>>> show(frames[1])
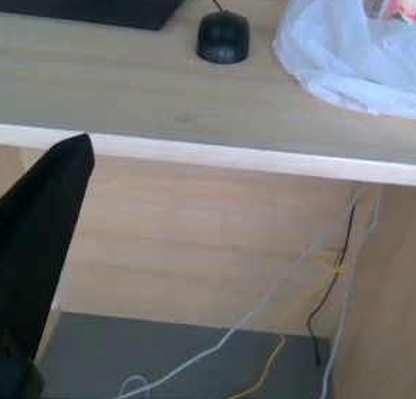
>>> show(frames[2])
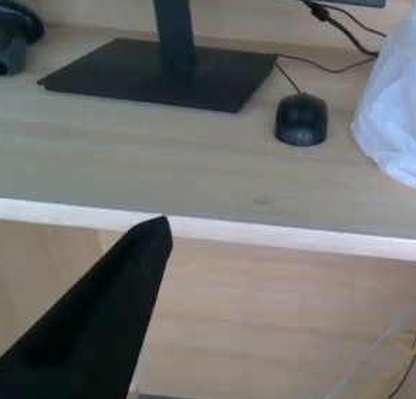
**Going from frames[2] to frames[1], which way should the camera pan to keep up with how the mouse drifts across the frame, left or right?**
left

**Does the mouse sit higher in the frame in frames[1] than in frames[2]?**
yes

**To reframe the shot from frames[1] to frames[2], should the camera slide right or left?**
left

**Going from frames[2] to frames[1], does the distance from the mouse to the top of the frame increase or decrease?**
decrease

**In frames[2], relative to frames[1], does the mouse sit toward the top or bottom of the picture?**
bottom

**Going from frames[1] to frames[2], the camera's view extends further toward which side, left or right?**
left

